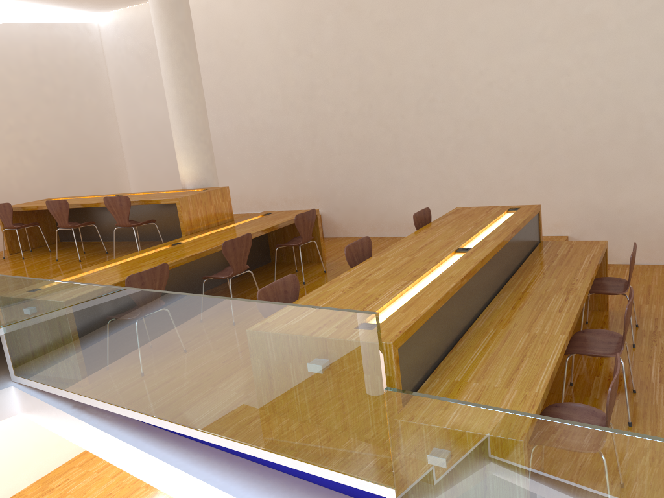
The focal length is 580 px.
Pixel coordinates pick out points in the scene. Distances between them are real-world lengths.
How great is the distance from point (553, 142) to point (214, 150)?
4.75 metres

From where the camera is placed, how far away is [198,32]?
8.14m

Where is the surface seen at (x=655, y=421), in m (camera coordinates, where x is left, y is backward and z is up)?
(-1.80, -3.20, -0.96)

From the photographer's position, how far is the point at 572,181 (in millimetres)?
6171

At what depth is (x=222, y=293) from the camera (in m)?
5.73

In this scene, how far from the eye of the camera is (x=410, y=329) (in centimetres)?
253

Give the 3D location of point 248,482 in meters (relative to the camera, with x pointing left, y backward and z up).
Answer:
(0.44, -3.06, -1.24)

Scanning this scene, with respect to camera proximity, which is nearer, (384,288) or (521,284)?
(384,288)

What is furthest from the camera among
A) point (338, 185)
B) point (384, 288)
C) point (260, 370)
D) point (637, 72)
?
point (338, 185)

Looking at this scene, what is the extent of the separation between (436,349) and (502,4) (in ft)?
15.3

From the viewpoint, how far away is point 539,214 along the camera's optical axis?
197 inches

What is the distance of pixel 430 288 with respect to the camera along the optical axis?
9.92 ft

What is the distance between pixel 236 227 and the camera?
19.2 ft

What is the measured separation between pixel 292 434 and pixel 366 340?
70cm

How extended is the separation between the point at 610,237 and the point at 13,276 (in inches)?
220

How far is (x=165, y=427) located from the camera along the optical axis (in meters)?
3.25

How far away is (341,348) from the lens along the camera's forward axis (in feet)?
7.79

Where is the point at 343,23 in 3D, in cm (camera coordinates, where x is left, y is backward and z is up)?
(-14, -703, 276)

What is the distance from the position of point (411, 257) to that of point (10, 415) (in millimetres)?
3088

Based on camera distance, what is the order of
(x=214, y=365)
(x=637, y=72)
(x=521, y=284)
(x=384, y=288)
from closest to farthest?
(x=214, y=365) < (x=384, y=288) < (x=521, y=284) < (x=637, y=72)

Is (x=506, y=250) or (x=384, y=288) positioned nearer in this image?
(x=384, y=288)

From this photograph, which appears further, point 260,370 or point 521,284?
point 521,284

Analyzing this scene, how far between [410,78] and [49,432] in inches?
278
